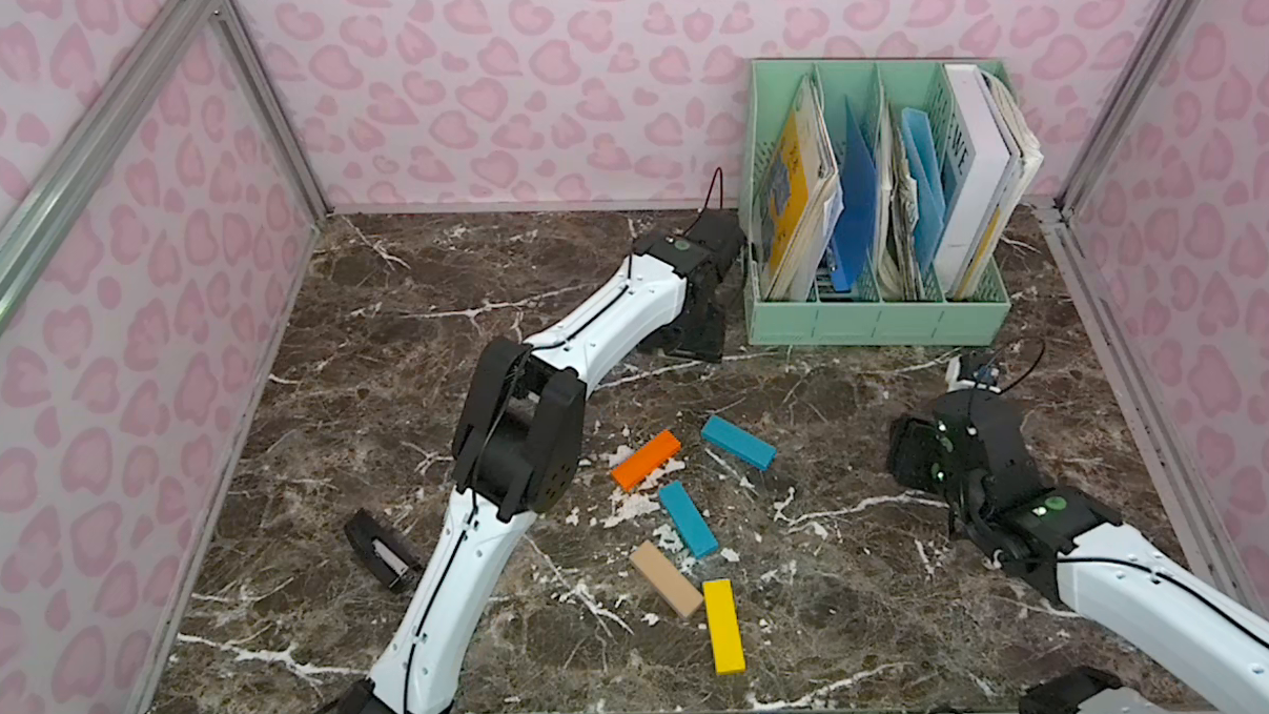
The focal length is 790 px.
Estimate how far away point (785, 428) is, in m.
0.988
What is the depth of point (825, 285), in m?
1.125
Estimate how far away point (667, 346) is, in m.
0.937
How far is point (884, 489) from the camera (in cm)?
94.0
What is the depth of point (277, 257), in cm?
116.9
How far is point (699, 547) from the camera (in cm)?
88.4
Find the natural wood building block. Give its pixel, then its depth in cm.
(677, 590), 85.6 cm
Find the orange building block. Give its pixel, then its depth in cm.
(647, 459), 96.0 cm
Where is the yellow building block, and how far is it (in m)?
(727, 638), 0.820 m
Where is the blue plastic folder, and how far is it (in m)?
(855, 226), 0.985 m
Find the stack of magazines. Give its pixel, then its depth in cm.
(896, 191), 92.7 cm
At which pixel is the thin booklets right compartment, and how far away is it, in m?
(1019, 125), 0.951 m
